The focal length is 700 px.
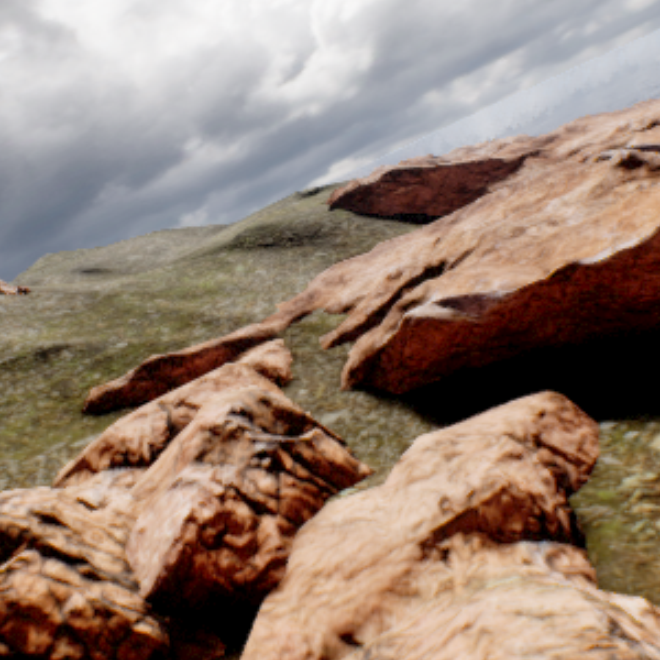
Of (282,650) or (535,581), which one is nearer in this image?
(535,581)

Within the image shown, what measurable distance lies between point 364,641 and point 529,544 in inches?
328

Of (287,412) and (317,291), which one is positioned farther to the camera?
(317,291)

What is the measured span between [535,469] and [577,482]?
3.42 metres

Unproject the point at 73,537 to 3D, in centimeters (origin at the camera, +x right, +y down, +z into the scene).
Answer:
(-1324, 1044, 3680)

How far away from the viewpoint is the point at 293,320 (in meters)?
66.9

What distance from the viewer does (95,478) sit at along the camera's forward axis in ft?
150

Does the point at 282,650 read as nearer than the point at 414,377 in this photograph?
Yes

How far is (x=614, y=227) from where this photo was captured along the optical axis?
5191cm

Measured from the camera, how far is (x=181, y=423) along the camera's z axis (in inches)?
2013

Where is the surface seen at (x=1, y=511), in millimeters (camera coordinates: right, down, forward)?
(-16779, 9088, 35843)

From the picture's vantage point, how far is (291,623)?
3228cm

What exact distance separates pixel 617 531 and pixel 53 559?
1031 inches

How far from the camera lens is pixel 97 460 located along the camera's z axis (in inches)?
1856

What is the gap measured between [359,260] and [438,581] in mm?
47215

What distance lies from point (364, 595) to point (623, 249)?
28485 mm

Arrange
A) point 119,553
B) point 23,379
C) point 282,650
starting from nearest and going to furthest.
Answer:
point 282,650
point 119,553
point 23,379

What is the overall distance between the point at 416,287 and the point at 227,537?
2634 centimetres

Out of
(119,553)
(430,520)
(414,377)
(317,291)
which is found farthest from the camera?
(317,291)

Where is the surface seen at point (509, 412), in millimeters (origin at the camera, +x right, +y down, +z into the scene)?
(9900, 4344, 43136)

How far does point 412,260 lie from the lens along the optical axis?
69.0 metres

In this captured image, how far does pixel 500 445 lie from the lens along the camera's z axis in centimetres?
3883

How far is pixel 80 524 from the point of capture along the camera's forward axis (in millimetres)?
38043
